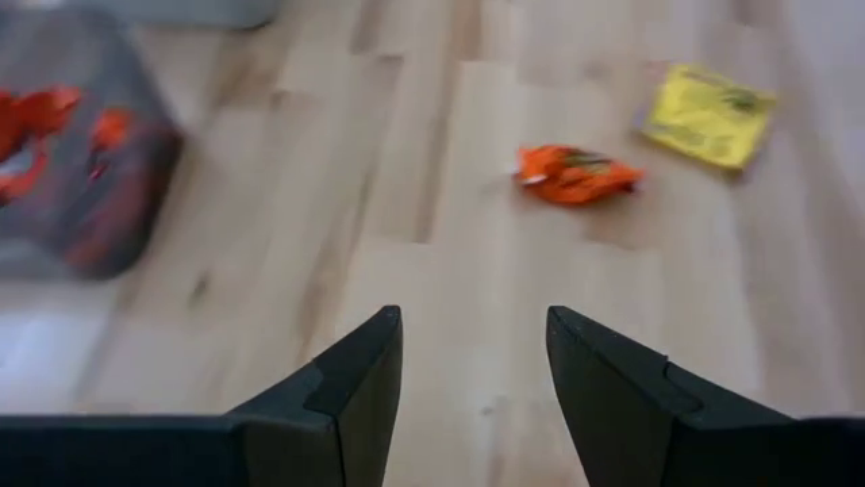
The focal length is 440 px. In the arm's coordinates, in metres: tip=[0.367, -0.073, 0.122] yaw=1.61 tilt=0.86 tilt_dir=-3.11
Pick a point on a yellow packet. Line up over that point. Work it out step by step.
Yellow packet: at (710, 115)
Where the gripper would land: (458, 407)
Gap right in the image ≈ 0.170 m
Gap up in the image ≈ 0.177 m
Image right, in the arm's axes = (cos(yaw), sin(yaw)) = (cos(1.61), sin(1.61)) = (-0.039, 0.999)
Image up, in the arm's axes = (-sin(yaw), cos(yaw)) = (-0.999, -0.039)
Move = gap right * image right + gap up * image up = 0.170 * (-0.039, 0.999) + 0.177 * (-0.999, -0.039) = (-0.183, 0.163) m
New position = tip + move = (0.367, -0.073) + (-0.183, 0.163) = (0.184, 0.090) m
Distance to move = sqrt((-0.183)^2 + 0.163^2) = 0.245 m
Lined up before moving (within 0.02 m)? 0.245 >= 0.02, so no
